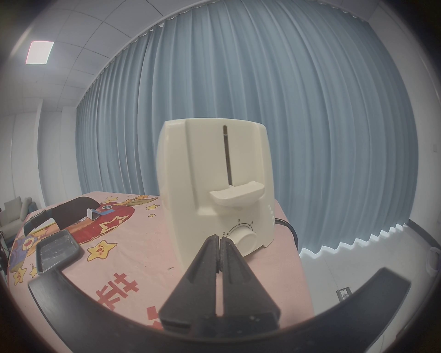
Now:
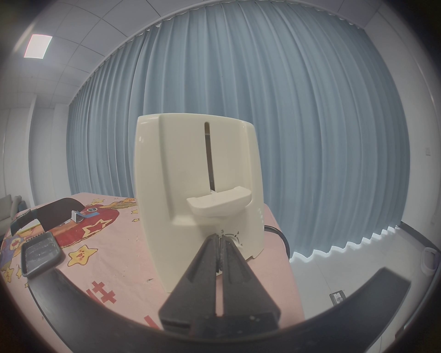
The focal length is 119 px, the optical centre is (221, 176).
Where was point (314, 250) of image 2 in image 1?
[322, 246]
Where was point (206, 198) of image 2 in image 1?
[225, 191]
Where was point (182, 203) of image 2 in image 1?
[205, 196]
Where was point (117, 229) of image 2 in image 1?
[134, 224]
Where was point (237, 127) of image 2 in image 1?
[250, 129]
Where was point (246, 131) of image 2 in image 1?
[259, 132]
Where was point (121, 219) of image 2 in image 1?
[137, 215]
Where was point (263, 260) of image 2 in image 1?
[274, 250]
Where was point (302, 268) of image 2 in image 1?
[310, 263]
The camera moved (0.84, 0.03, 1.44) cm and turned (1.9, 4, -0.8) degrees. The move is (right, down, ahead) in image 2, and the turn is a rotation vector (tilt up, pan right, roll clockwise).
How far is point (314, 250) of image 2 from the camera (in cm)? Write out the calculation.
Same point in image 1: (322, 246)
Lens distortion: too large to triangulate
Estimated depth ≈ 78.8 cm
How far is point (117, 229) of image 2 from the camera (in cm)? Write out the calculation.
Same point in image 1: (134, 224)
Lens distortion: too large to triangulate
Estimated depth ≈ 18.5 cm
